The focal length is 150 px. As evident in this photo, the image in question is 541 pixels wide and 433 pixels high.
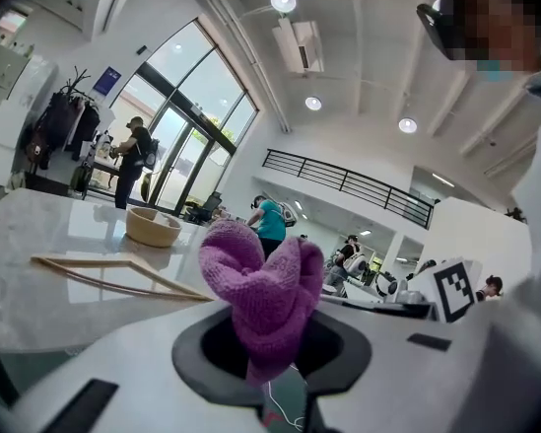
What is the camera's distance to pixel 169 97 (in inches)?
93.18

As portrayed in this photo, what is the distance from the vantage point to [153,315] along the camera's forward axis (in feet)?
0.719

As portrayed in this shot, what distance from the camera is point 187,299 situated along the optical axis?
319 millimetres

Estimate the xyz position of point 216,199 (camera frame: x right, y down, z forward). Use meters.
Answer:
(-1.415, -0.445, 3.751)

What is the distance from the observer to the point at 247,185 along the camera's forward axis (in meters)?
5.592

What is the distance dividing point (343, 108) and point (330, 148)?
5.806 ft

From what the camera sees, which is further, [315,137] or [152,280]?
[315,137]

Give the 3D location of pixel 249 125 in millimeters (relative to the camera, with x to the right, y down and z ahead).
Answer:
(-718, -3230, 4822)

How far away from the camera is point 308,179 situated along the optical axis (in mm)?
4982

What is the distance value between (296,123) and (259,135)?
185.2cm

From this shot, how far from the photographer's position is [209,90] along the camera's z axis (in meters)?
3.106

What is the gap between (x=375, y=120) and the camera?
4.523 metres

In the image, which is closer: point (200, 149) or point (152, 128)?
point (152, 128)

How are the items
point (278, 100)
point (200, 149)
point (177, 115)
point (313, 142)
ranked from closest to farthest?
1. point (177, 115)
2. point (200, 149)
3. point (278, 100)
4. point (313, 142)

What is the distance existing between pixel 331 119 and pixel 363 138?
146.4 cm

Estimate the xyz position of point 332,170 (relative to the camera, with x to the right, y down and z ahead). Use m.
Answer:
(2.126, -1.595, 4.813)

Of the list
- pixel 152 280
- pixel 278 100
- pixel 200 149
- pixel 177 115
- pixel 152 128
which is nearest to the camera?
pixel 152 280

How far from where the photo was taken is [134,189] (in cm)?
260.2

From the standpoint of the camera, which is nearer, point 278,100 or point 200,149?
point 200,149

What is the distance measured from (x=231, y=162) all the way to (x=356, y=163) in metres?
4.237

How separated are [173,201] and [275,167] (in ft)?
12.229

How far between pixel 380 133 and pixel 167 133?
267.19 inches

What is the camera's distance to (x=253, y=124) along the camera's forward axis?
4770 mm
